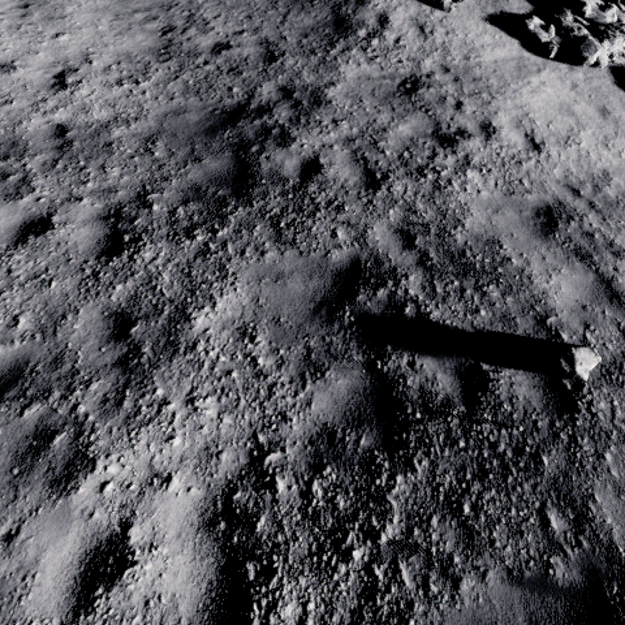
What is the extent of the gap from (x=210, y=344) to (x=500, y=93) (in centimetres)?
900

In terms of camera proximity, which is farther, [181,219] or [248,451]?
[181,219]

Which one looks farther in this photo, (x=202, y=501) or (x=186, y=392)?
(x=186, y=392)

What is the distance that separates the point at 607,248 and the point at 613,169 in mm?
3105

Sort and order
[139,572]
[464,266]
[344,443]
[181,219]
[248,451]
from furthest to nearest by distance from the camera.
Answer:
[464,266]
[181,219]
[344,443]
[248,451]
[139,572]

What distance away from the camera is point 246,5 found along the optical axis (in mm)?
9576

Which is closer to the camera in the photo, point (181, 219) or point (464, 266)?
point (181, 219)

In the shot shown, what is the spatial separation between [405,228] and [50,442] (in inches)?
208

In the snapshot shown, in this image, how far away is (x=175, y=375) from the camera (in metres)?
4.33

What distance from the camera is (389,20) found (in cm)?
1006

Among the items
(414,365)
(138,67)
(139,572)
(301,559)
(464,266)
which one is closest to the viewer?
(139,572)

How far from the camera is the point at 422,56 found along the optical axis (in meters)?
9.67

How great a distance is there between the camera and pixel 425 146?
25.4 feet

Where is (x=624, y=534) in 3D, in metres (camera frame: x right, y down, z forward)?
(3.01, 2.14, 4.33)

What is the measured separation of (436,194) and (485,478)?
14.8 ft

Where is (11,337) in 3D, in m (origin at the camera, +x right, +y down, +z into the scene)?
(-3.20, 0.26, 4.27)

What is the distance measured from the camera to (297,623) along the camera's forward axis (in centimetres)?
341

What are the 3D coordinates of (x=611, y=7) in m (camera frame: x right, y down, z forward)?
(9.10, -9.35, 12.73)

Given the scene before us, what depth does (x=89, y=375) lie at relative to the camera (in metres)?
4.16

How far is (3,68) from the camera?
6907 mm

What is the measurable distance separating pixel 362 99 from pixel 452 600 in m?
8.14

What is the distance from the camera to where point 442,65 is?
31.8ft

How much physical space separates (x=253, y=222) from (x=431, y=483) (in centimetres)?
400
